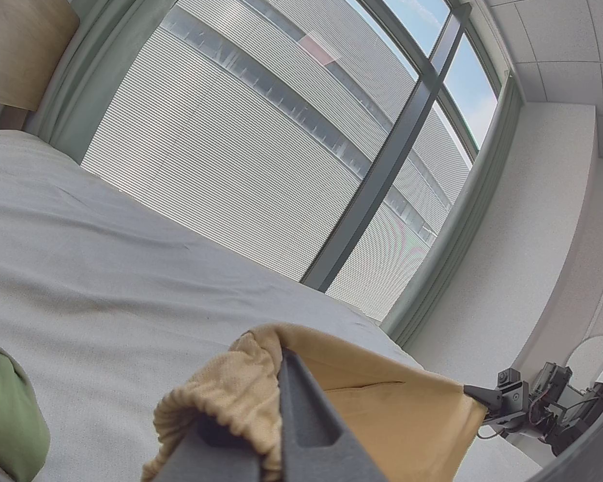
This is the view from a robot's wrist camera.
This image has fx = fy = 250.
How far back from point (x=197, y=57) is point (x=401, y=321) along the optical axis?
=> Something like 0.945 meters.
Not the pixel distance, the real one: how far is point (x=490, y=220) from point (x=211, y=33)?
=> ~2.348 meters
Is the gap between the camera and point (x=211, y=33) smaller than 0.48 meters?
=> no
Find the distance between point (x=269, y=24) and the camera.
=> 0.930 meters.
